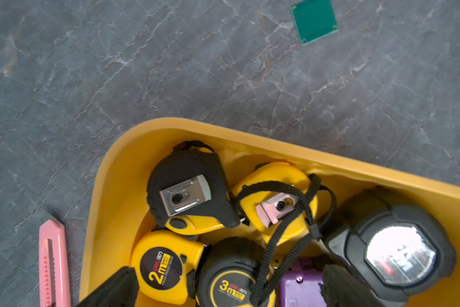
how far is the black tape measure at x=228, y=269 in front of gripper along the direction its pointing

The black tape measure at x=228, y=269 is 3.4 centimeters ahead.

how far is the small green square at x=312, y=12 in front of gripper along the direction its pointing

The small green square at x=312, y=12 is 12.7 centimeters ahead.

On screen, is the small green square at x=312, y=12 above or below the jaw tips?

In the image, the small green square at x=312, y=12 is above the jaw tips.

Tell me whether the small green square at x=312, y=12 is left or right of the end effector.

For the small green square at x=312, y=12, it's right.

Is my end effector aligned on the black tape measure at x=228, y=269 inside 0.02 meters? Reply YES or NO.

NO

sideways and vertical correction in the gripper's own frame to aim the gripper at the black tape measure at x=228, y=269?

It's 0.3 centimeters right and 3.7 centimeters down in the gripper's frame.

